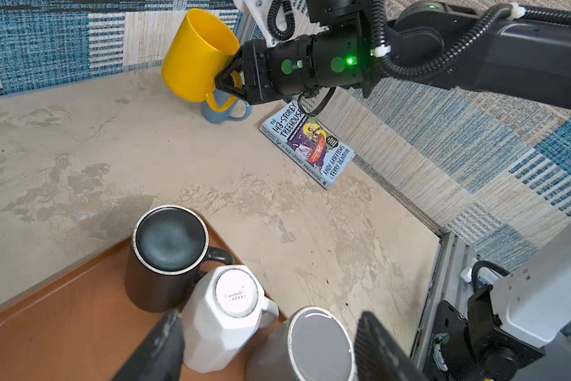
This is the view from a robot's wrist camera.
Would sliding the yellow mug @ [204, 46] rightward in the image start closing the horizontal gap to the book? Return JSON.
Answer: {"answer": "yes"}
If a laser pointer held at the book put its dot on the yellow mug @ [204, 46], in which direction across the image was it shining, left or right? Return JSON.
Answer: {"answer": "left"}
